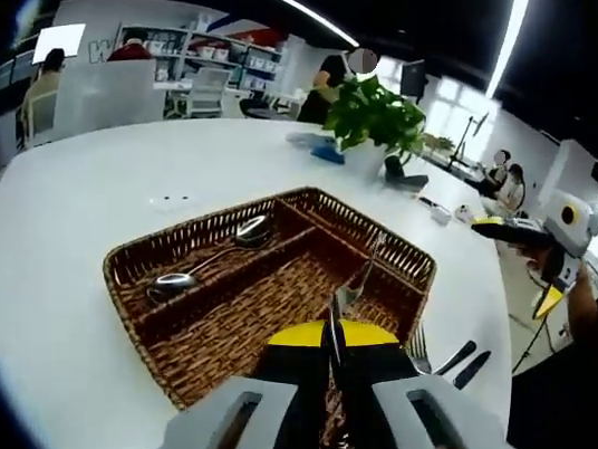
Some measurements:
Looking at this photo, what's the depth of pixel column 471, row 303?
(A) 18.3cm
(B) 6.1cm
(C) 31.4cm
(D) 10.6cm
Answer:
(C) 31.4cm
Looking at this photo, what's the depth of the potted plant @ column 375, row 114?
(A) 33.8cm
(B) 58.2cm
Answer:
(B) 58.2cm
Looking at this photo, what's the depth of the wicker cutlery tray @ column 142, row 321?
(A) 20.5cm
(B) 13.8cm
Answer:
(B) 13.8cm
